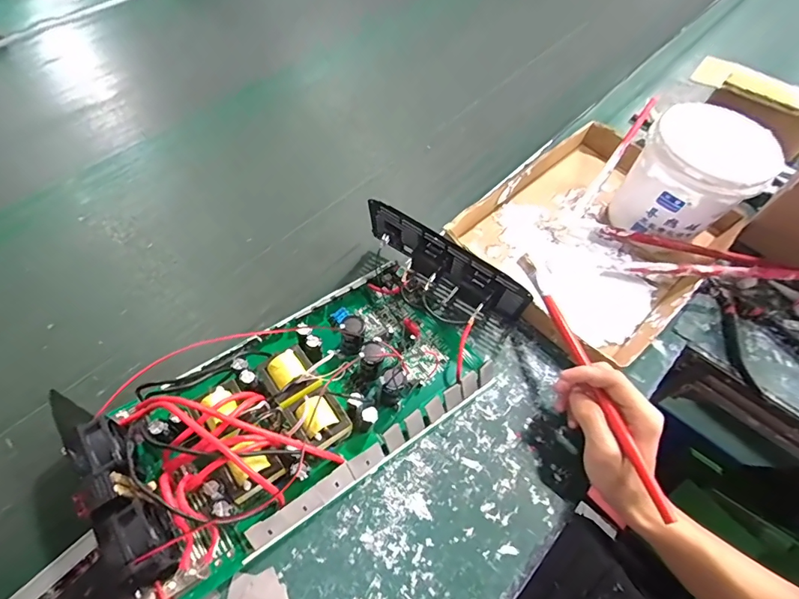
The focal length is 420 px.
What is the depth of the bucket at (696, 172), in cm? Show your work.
Endpoints: (738, 112), (666, 238)
Actual size: about 16.5 cm
Apparent size = sqrt((738 - 666)^2 + (238 - 112)^2) = 145 px
Distance = focal length * actual size / apparent size = 420 * 16.5 / 145 = 47.8 cm
